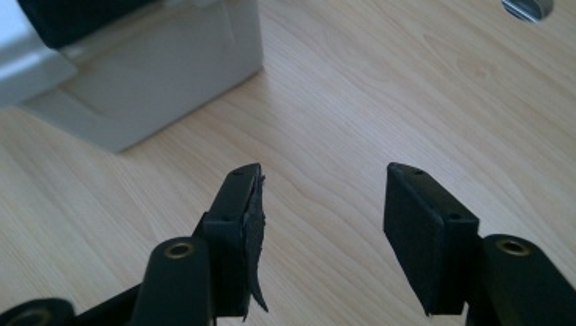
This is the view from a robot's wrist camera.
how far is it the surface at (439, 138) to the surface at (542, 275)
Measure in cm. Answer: 23.9 cm
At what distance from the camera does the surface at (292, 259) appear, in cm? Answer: 25.7 cm
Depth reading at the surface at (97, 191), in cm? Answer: 27.7 cm
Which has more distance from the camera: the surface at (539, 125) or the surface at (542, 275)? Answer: the surface at (539, 125)
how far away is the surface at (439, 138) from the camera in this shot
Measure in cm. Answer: 28.0 cm
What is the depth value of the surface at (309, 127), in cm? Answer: 28.7 cm
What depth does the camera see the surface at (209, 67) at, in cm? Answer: 25.1 cm
